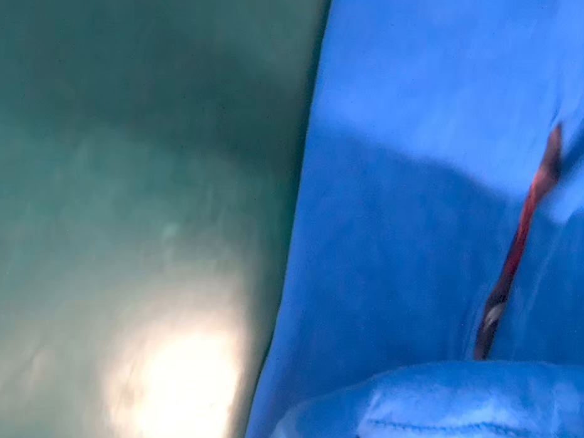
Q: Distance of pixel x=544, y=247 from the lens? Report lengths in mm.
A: The depth is 164 millimeters.
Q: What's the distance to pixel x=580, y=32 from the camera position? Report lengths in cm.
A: 13.4 centimeters, roughly.
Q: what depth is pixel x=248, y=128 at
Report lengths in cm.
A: 14.6 centimeters, roughly.
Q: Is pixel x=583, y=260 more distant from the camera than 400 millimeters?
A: No.
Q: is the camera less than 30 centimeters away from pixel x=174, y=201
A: Yes.
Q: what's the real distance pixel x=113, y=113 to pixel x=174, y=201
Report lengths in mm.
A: Somewhere around 33 millimeters.
